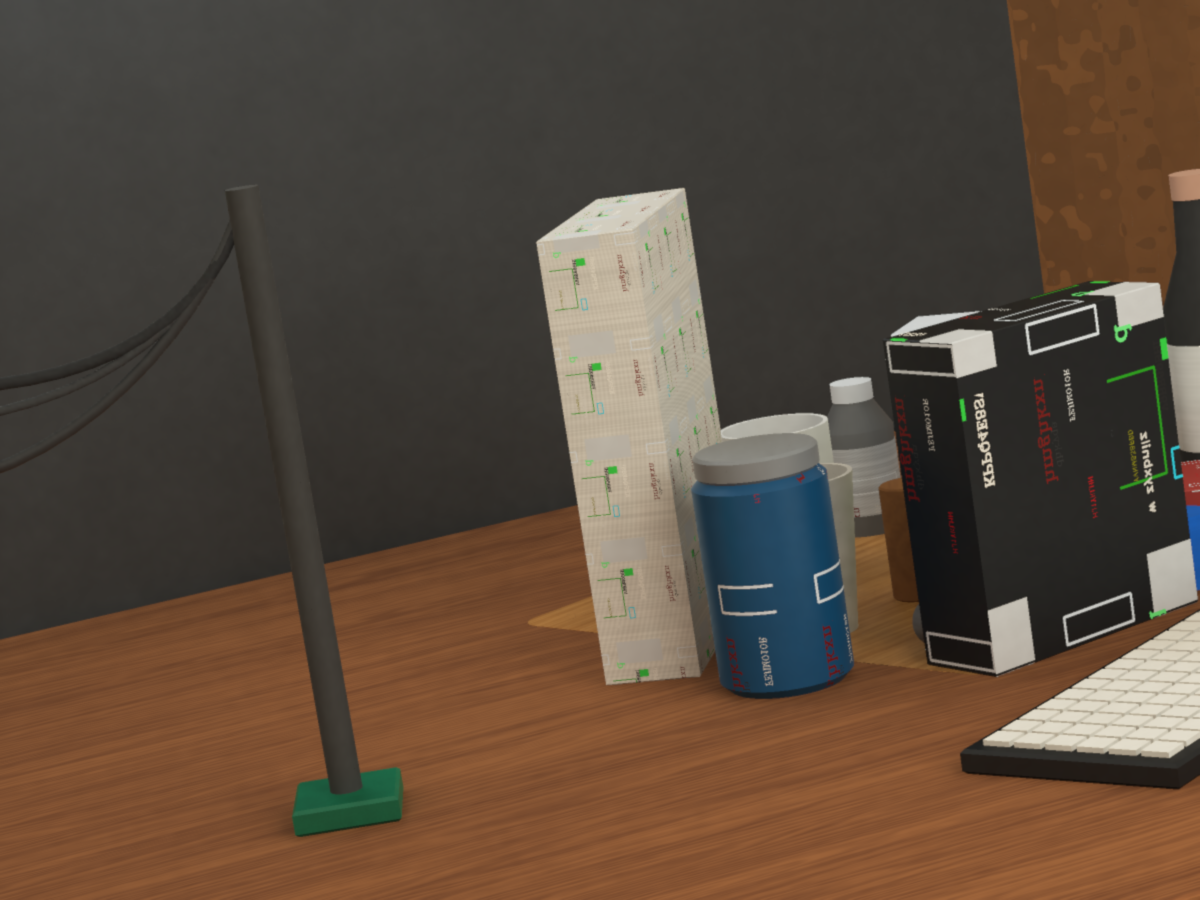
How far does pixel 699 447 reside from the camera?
2.034m

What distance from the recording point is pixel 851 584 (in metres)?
2.002

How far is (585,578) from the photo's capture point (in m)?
2.271

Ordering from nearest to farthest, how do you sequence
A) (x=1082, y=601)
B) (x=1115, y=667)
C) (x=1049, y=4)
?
(x=1115, y=667)
(x=1082, y=601)
(x=1049, y=4)

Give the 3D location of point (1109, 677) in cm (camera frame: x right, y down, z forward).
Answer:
(28.4, 12.7, 175.9)

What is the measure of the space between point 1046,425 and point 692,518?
0.246 metres

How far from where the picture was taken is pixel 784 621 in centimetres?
186.7

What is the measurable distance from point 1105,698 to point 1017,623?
0.148m

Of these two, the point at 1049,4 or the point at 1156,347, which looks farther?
the point at 1049,4

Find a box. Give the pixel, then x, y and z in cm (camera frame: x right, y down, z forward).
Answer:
[635,423], at (2.2, -1.6, 193.0)

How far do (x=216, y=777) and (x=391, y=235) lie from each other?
0.672 m

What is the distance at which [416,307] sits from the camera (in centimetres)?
247.6

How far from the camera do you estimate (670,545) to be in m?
1.942

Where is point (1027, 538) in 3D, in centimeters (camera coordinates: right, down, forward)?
(25.3, 5.2, 186.1)

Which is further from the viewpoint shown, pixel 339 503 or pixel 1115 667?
pixel 339 503

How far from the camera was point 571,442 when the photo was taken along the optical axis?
1940mm

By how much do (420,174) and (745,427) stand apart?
425mm

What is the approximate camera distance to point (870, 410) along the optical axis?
2.257 m
